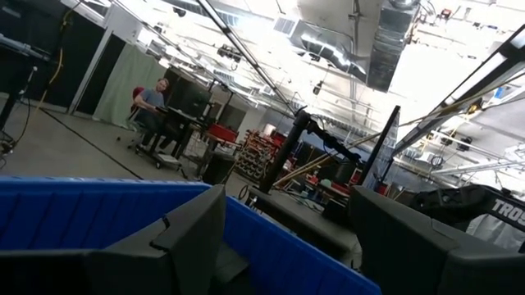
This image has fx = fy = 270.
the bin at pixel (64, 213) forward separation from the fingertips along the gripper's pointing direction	160 mm
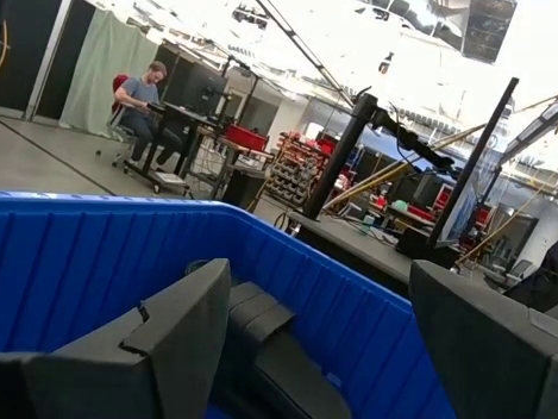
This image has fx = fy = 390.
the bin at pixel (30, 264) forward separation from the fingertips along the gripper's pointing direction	185 mm
